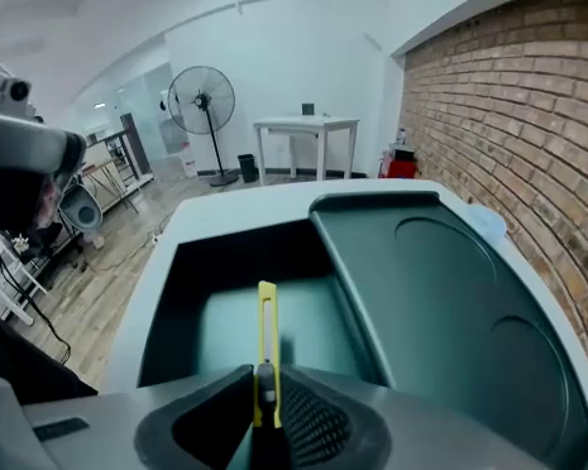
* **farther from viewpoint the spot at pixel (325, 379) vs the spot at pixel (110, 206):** the spot at pixel (110, 206)
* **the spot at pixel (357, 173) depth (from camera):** 7 ft
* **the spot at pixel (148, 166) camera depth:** 9 ft
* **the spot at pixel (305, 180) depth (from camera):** 8 ft
